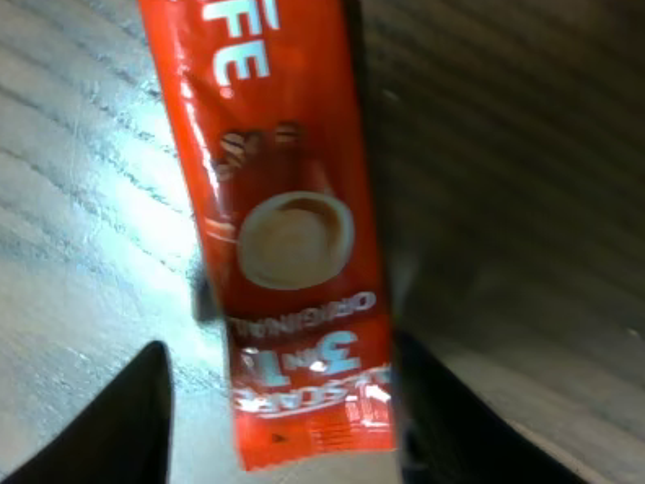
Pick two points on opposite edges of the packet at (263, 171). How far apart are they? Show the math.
True size ≈ 2.7 cm
Opposite edges: (187, 183), (363, 156)
Apparent size = √((363 − 187)² + (183 − 156)²) = 178 px
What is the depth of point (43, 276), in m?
0.11
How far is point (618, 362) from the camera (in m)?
0.09
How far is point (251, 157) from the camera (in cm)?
7.7
